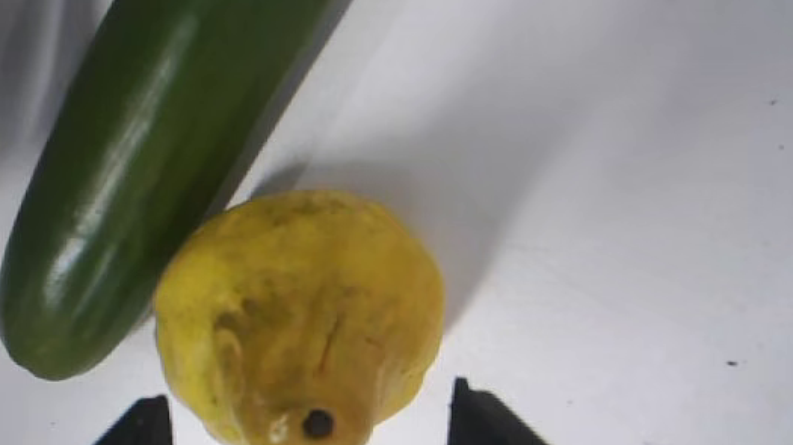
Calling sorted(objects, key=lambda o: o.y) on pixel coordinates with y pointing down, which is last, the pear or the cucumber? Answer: The pear.
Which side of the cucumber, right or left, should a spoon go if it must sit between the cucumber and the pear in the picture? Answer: Right.
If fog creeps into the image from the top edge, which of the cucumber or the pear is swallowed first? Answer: The cucumber.
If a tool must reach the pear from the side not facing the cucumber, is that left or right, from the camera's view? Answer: Right.
